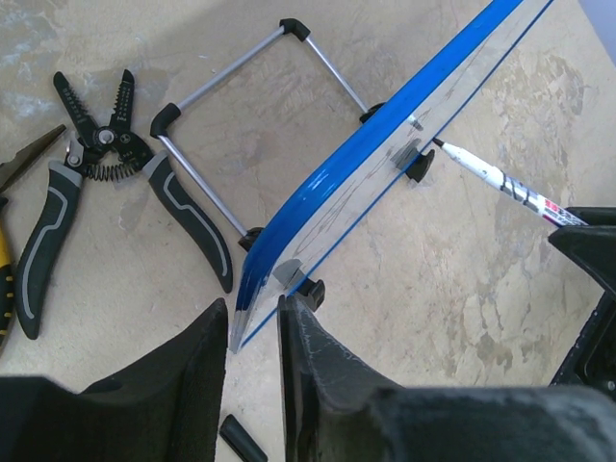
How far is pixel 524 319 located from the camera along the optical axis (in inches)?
16.33

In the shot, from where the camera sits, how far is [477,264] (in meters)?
0.396

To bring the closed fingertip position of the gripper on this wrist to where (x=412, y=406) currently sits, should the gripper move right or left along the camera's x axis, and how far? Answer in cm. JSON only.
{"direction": "right", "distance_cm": 2.6}

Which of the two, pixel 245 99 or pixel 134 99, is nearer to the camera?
pixel 134 99

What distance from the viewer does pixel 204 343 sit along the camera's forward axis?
3.91 inches

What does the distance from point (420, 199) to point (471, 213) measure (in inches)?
2.42

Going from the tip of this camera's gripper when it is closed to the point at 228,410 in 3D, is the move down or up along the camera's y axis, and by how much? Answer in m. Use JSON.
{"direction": "down", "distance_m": 0.097}

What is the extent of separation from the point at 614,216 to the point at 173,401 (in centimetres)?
24.9

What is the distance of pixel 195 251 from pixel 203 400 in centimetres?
19.8

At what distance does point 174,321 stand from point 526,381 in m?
0.340

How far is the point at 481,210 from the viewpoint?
406 millimetres

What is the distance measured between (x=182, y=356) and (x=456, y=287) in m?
0.333

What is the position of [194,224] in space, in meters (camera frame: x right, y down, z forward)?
(-0.076, -0.004, 0.273)

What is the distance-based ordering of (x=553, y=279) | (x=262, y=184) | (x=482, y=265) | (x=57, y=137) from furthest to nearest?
(x=553, y=279)
(x=482, y=265)
(x=262, y=184)
(x=57, y=137)

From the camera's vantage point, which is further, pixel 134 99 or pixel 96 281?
pixel 134 99

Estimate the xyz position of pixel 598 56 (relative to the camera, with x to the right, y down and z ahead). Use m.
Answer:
(0.354, -0.214, 0.526)

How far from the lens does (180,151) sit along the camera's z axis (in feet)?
0.928

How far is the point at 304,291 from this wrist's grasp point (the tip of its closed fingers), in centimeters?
14.2

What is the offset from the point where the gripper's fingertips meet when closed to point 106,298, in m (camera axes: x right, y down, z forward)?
(-0.109, 0.017, 0.104)

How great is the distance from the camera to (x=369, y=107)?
359 millimetres

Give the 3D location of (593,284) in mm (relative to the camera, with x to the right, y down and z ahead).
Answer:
(311, 58, 469)

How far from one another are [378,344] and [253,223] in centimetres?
14.1

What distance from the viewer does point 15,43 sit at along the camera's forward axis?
0.802 ft

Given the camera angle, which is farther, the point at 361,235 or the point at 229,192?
the point at 361,235

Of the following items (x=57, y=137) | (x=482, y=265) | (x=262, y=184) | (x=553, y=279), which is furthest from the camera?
(x=553, y=279)

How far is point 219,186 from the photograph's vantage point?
11.53 inches

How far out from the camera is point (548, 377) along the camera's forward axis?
0.421m
